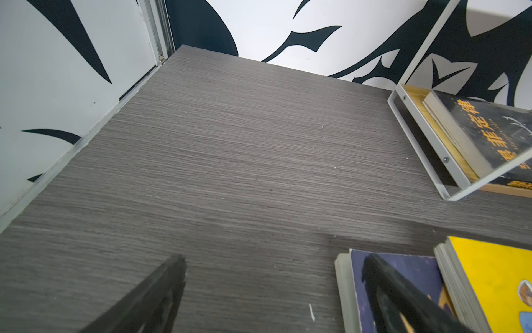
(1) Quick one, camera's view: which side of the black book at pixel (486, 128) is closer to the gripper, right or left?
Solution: left
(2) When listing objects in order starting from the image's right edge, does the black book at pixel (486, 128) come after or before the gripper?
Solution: before
